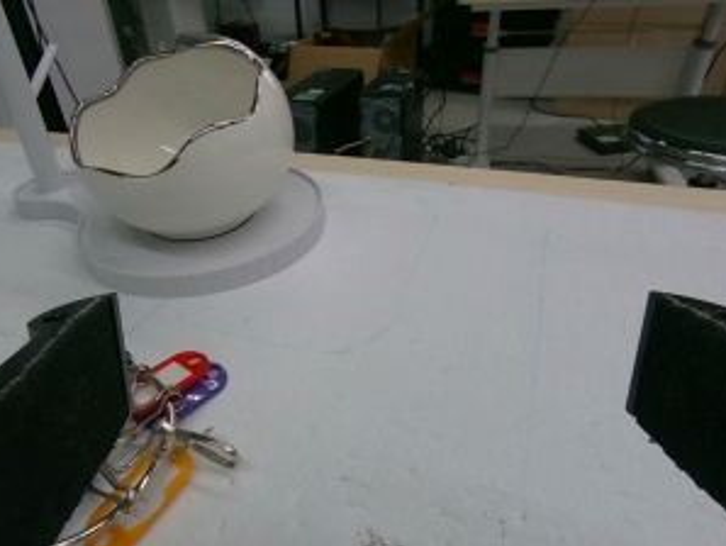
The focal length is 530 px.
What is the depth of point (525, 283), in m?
0.29
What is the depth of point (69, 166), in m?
0.49
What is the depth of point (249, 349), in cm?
26.6
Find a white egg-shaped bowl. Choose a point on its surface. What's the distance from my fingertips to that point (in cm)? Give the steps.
Where the fingertips would meet: at (363, 322), depth ≈ 11.2 cm
White egg-shaped bowl: at (220, 103), depth ≈ 35.5 cm
Ahead = object depth − fingertip depth = 35.5 − 11.2 = 24.3 cm
Right of the fingertips ≈ -7.7 cm
Down from the fingertips ≈ -13.3 cm
Straight-line distance = √(ahead² + right² + down²) = √(24.3² + (-7.7)² + (-13.3)²) = 28.8 cm
